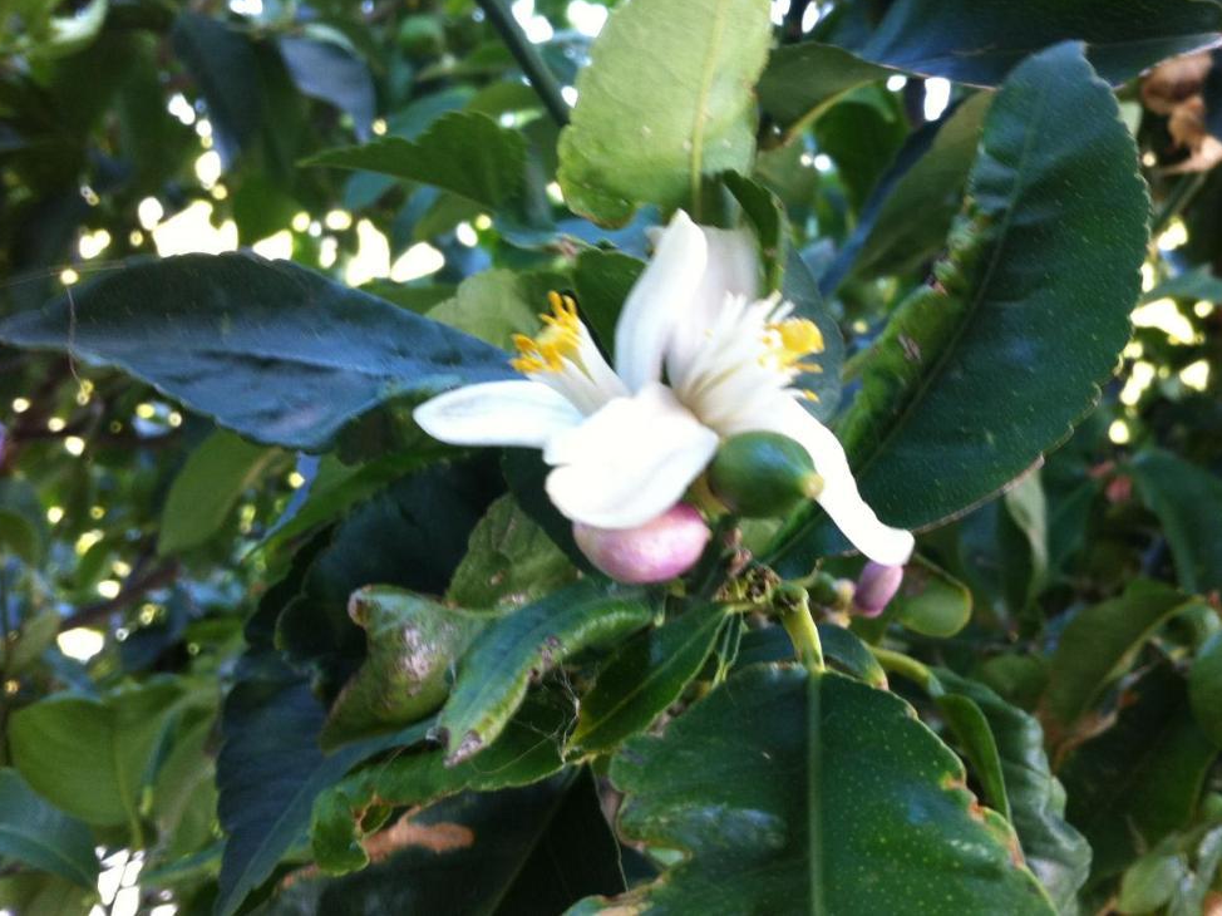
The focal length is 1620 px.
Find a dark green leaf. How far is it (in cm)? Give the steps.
Position in the image: (256, 345)
Edge pixels: (11, 318), (506, 372)
Span in the image = sqrt((506 - 11)^2 + (372 - 318)^2) = 498 px
True span ≈ 7.3 cm
Depth = focal length * true span / span in the image = 1620 * 7.3 / 498 = 23.7 cm
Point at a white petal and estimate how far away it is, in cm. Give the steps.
Position in the image: (833, 481)
Edge pixels: (772, 400), (900, 562)
Span in the image = sqrt((900 - 772)^2 + (562 - 400)^2) = 206 px
True span ≈ 2.8 cm
Depth = focal length * true span / span in the image = 1620 * 2.8 / 206 = 22.0 cm
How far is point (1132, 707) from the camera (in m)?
0.374
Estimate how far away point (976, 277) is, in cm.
24.6
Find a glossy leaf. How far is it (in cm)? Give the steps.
Position in the image: (1008, 304)
Edge pixels: (907, 522), (1103, 87)
Span in the image = sqrt((1103 - 907)^2 + (522 - 87)^2) = 477 px
True span ≈ 7.1 cm
Depth = focal length * true span / span in the image = 1620 * 7.1 / 477 = 24.1 cm
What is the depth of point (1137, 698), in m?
0.374
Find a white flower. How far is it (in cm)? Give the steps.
Position in the image: (664, 393)
Edge pixels: (419, 407), (809, 398)
Span in the image = sqrt((809 - 419)^2 + (407 - 398)^2) = 390 px
True span ≈ 5.3 cm
Depth = focal length * true span / span in the image = 1620 * 5.3 / 390 = 22.0 cm
